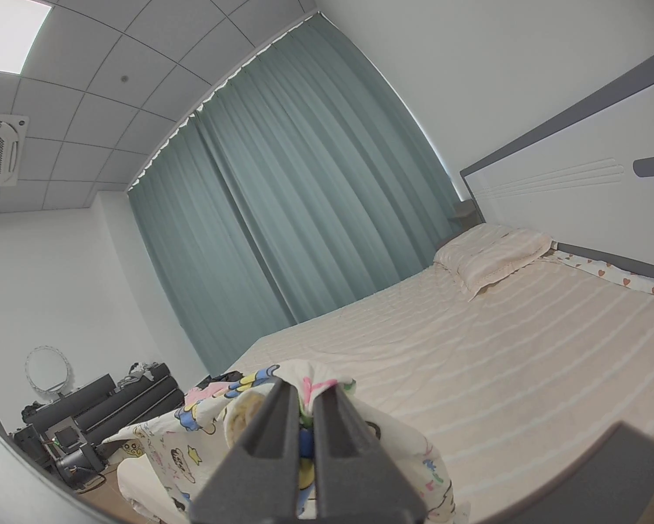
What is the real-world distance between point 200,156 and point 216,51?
1079 mm

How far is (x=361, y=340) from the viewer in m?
0.991

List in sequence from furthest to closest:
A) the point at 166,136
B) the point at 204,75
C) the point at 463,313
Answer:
the point at 166,136
the point at 204,75
the point at 463,313

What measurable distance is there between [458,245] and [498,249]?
1.202ft

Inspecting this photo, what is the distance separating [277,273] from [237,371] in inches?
39.43

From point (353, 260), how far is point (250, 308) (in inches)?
45.68

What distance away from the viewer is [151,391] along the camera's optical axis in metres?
1.802

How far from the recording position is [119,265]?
2036 millimetres

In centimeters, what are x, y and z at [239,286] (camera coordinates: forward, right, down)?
(219.1, -88.2, 25.5)

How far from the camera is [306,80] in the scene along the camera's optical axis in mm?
1657

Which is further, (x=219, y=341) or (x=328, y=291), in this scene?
(x=219, y=341)

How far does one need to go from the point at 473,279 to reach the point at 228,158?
2186 mm

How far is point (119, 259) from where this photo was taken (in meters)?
2.032

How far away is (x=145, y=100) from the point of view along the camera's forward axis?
55.91 inches

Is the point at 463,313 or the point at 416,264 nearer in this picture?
the point at 463,313

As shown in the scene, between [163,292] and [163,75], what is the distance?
2.477 meters

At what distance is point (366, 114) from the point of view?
1.632 m

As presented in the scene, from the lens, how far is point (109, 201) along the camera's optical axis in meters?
2.090

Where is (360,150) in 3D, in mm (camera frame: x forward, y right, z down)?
(1704, 280, -888)

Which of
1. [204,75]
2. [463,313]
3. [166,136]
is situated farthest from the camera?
[166,136]

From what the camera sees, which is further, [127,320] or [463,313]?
[127,320]

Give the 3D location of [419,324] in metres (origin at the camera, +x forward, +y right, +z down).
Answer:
(0.862, 0.370, 0.245)

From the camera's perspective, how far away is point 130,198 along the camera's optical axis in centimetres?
239.7
